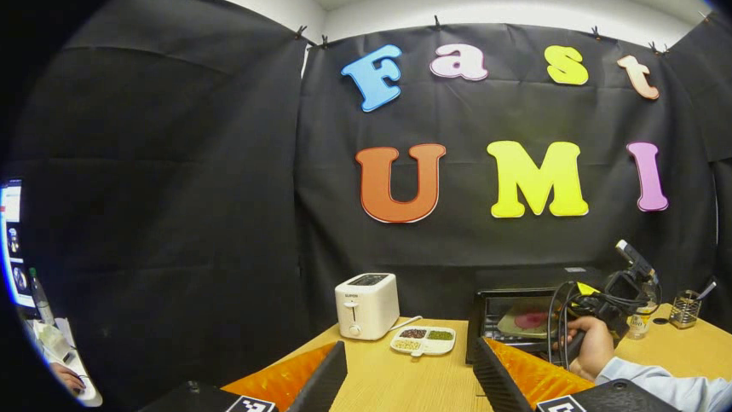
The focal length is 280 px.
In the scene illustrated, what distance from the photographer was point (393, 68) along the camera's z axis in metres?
0.948

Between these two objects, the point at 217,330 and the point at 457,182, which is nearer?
the point at 217,330

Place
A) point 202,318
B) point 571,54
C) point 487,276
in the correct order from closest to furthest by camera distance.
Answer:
point 487,276
point 202,318
point 571,54

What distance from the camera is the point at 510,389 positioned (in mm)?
70

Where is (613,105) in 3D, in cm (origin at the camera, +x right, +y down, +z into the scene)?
(86.3, -46.0, 62.0)

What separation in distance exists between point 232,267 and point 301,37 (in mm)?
1074

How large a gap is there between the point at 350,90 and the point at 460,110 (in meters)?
0.442

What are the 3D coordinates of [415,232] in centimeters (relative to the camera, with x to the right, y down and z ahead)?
(15.7, 9.6, 85.8)

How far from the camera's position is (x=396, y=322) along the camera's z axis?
0.710 m

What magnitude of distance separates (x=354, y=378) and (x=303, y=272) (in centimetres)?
58.0

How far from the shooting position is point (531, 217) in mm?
721

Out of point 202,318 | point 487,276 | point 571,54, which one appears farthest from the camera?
point 571,54

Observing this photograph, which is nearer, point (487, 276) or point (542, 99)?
point (487, 276)

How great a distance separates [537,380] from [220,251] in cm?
80.0

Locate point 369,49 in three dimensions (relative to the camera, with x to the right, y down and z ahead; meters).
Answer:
(-0.020, -0.763, 0.991)

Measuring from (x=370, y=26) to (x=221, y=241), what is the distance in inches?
47.71

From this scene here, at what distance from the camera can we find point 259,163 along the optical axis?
837 mm

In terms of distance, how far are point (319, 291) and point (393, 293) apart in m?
0.380

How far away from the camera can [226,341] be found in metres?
0.643

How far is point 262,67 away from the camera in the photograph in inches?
32.66

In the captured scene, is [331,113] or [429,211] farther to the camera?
[331,113]

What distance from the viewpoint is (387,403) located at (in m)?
0.332

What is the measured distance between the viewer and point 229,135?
2.440 feet
